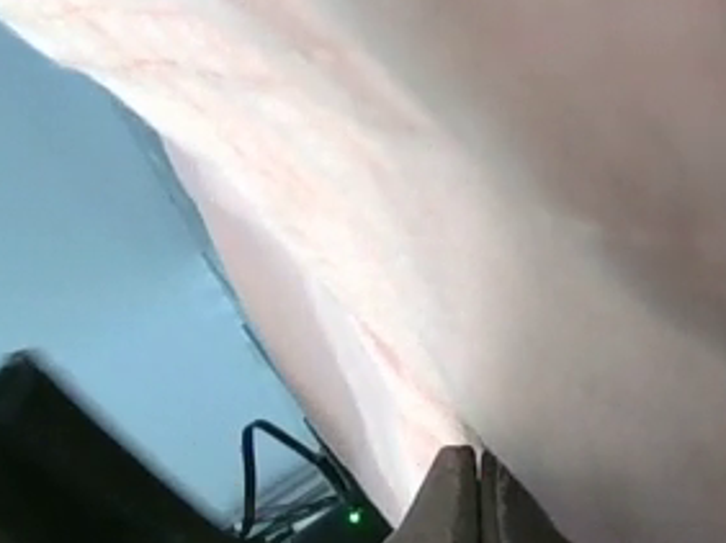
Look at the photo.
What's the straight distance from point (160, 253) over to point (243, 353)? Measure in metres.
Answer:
0.138 m.
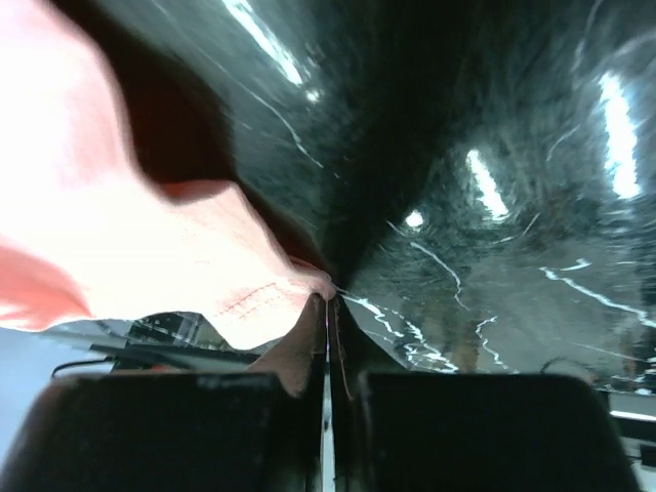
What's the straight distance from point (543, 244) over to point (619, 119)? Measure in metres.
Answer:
0.037 m.
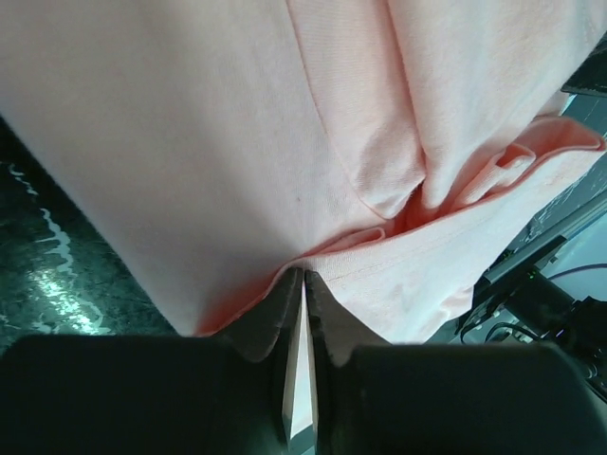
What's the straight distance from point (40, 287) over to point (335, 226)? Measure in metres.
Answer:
0.091 m.
